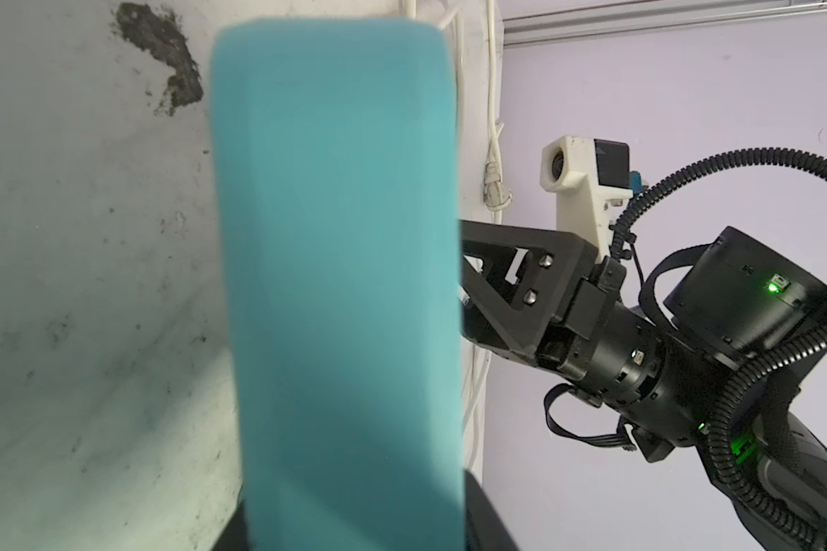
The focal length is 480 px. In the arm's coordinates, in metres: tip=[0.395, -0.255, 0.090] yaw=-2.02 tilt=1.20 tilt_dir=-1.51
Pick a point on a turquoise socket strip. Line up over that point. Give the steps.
Turquoise socket strip: pixel (381, 159)
Spot straight below the gripper: (108, 440)
Offset right in the image ≈ -0.032 m, after correcting for the viewing angle (in raw pixels, the point is right of the landing spot)
Offset up in the image ≈ 0.059 m
Image right, in the arm's axes = (cos(yaw), sin(yaw)) = (cos(-2.02), sin(-2.02)) = (-0.434, -0.901)
Image up, in the arm's axes = (-sin(yaw), cos(yaw)) = (0.901, -0.434)
Move = offset right · image right + offset up · image up = -0.032 · (-0.434, -0.901) + 0.059 · (0.901, -0.434) = (0.067, 0.003) m
Target = tip + move = (0.395, -0.255) + (0.067, 0.003) = (0.462, -0.252) m
Distance to move = √(0.067² + 0.003²) = 0.067 m
Already lined up (within 0.02 m)? 0.067 ≥ 0.02, so no
